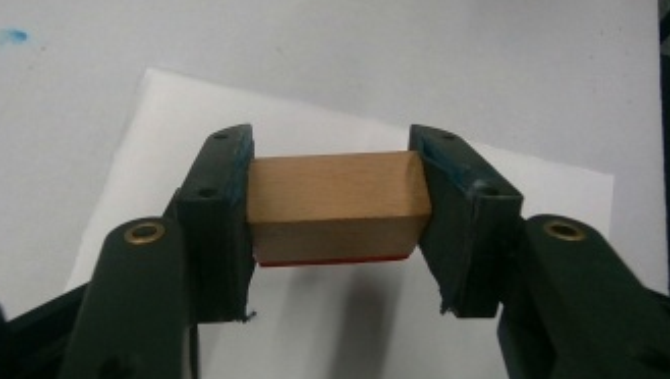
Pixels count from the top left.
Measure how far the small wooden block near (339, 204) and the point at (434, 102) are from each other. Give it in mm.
Approximately 76mm.
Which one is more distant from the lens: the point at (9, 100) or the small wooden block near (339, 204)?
The point at (9, 100).
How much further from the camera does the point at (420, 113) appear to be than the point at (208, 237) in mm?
Approximately 74mm.
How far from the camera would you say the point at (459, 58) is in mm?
Approximately 153mm.
